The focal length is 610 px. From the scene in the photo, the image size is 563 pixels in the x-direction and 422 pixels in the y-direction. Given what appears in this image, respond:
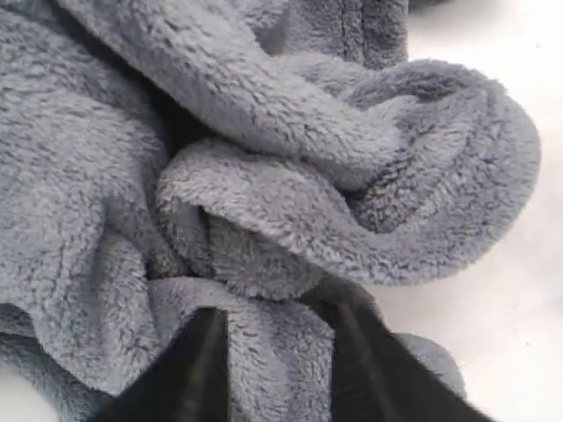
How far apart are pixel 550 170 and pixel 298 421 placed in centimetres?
13.2

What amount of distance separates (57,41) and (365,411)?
4.14 inches

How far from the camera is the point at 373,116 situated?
16.8cm

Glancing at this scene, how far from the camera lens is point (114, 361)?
6.06 inches

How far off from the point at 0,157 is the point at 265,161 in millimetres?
60

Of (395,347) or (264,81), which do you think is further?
(264,81)

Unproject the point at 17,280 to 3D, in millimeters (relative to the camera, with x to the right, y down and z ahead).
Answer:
(-59, 16, 137)

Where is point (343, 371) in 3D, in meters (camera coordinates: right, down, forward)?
(0.011, 0.028, 0.107)

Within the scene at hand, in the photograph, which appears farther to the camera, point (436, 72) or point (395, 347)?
point (436, 72)

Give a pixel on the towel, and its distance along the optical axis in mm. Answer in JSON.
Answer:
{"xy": [254, 131], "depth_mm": 143}

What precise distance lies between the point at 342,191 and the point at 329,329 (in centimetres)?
4.0

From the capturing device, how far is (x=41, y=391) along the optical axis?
203mm

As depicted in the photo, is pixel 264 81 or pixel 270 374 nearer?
pixel 264 81

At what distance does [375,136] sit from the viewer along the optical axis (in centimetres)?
15.4

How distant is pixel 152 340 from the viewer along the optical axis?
0.16 meters

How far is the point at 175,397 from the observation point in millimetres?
80

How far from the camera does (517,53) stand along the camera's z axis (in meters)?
0.22

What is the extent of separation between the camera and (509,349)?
0.23 metres
